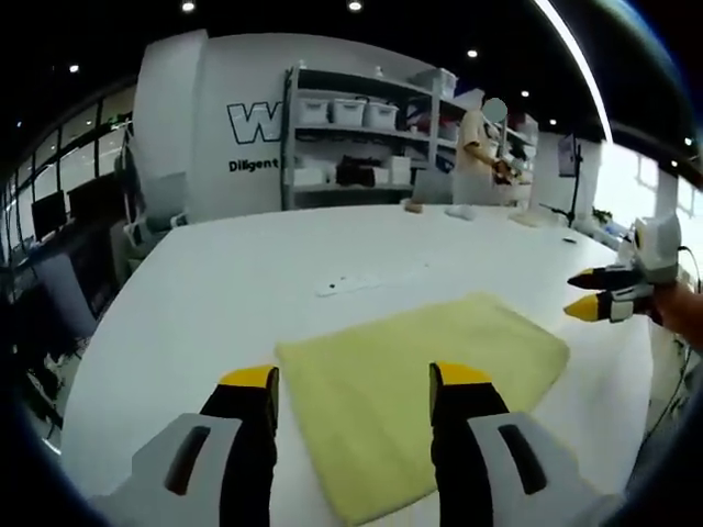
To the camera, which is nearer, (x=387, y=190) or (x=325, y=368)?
(x=325, y=368)

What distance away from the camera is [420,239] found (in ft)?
2.126

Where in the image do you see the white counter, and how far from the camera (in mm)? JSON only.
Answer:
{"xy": [242, 275], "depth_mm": 423}

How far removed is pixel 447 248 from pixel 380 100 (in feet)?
8.508

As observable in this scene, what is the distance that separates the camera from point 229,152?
1920 mm

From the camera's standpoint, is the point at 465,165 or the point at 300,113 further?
the point at 300,113

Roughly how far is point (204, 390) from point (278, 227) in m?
0.576

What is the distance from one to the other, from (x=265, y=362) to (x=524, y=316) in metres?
0.415

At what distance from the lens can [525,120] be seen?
3.114 meters

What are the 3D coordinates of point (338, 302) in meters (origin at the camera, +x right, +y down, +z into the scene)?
(-0.028, 0.062, 0.364)

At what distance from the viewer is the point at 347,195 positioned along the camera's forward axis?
2.548 meters

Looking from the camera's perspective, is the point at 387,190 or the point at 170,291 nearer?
the point at 170,291

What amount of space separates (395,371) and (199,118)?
2649mm

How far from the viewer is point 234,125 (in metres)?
1.824

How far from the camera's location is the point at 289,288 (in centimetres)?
39.3

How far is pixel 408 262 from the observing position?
50.5cm

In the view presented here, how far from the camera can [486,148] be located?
1280mm

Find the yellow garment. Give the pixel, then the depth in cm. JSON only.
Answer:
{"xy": [423, 379], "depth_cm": 22.6}

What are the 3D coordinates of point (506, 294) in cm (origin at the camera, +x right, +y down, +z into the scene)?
(30.0, 6.4, 39.3)
